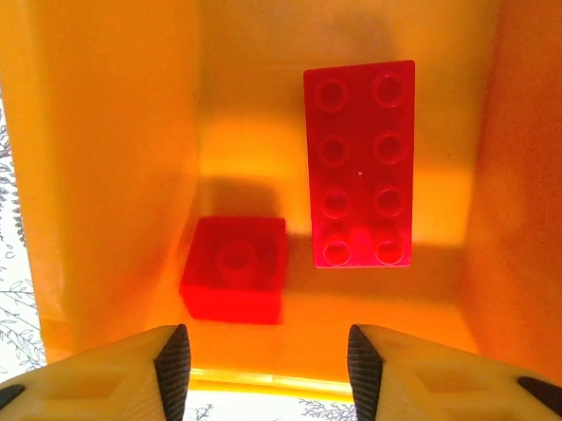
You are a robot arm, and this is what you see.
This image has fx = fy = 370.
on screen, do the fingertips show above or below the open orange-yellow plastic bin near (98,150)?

Below

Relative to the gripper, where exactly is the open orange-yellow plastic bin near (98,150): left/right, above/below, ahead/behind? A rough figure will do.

1in left / 2in up / 0in forward

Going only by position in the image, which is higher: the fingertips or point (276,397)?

The fingertips

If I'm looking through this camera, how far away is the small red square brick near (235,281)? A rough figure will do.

5in

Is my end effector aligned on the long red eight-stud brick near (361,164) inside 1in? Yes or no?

No

